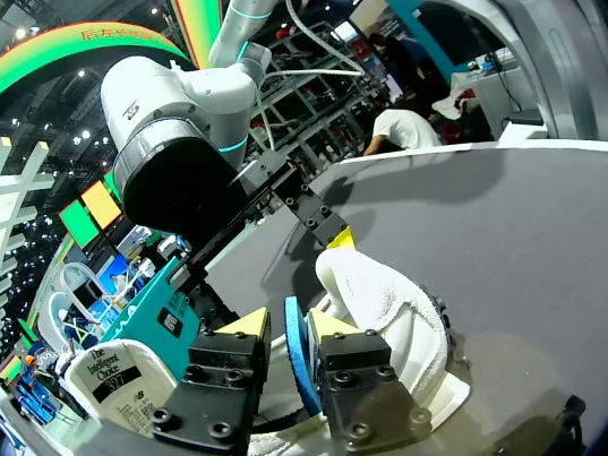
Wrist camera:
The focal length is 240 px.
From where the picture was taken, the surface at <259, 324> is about 10 centimeters away.
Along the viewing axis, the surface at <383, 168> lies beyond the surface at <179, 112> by 37 centimeters.
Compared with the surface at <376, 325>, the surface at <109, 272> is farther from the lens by 403 centimeters.
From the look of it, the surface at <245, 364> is 7 centimeters from the camera.
